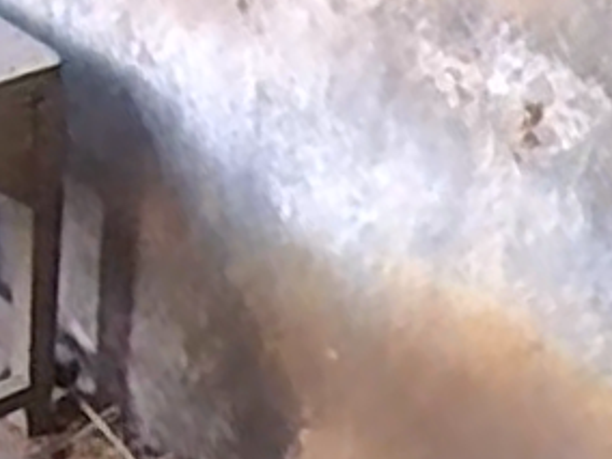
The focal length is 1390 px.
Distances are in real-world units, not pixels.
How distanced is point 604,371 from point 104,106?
1.705ft

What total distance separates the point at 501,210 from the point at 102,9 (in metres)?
0.431

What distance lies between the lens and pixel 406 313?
1099 millimetres

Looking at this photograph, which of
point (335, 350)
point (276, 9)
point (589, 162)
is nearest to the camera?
point (589, 162)

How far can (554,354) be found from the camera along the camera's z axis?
99.7 centimetres

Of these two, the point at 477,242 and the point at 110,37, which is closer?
the point at 477,242

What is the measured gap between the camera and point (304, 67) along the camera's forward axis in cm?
107.4

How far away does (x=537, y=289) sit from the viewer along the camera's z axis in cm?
98.2

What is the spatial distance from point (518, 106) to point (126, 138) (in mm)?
446

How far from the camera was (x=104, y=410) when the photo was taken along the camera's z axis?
56.69 inches

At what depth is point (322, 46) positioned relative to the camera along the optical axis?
1.047m

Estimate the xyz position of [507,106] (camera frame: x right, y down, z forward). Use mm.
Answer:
(137, -84, 951)

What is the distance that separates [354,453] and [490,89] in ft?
1.330

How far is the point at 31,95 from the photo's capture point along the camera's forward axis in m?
1.176

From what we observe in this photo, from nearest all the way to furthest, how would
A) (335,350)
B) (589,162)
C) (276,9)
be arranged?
1. (589,162)
2. (276,9)
3. (335,350)

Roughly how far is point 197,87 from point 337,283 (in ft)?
0.682

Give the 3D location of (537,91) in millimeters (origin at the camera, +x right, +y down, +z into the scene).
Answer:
(153, -91, 926)

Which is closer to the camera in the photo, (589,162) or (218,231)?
(589,162)

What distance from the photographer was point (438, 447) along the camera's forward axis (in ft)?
3.749

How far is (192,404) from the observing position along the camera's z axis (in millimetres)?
1375

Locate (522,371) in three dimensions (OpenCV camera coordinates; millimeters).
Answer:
(159, 104, 1028)

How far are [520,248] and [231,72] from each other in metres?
0.304

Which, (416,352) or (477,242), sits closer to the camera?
(477,242)
